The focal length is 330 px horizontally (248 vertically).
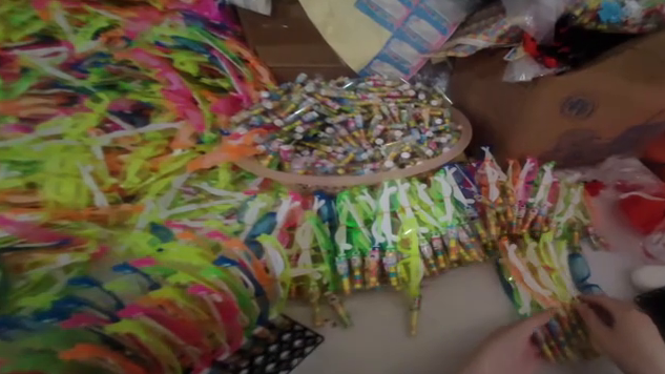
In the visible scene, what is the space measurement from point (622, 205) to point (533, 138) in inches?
9.17

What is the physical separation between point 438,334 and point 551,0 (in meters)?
0.610

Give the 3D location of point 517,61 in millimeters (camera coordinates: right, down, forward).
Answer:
(282, -272, 476)

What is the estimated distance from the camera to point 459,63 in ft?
2.135

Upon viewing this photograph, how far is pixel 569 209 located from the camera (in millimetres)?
454

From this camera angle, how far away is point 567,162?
1.707 feet

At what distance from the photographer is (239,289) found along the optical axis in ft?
1.115

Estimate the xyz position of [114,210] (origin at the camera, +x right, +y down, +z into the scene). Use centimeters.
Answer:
(-30.3, 5.2, 69.2)

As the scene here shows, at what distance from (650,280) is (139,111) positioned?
2.952 ft

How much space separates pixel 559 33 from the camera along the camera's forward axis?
441mm

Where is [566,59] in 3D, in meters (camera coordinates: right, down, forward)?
(0.326, -0.255, 0.408)

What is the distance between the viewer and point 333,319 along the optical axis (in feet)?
1.408

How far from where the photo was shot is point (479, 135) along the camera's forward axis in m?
0.619

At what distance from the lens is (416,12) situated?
1.995 ft

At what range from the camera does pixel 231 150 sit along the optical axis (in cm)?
55.3

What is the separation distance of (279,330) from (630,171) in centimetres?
65.5
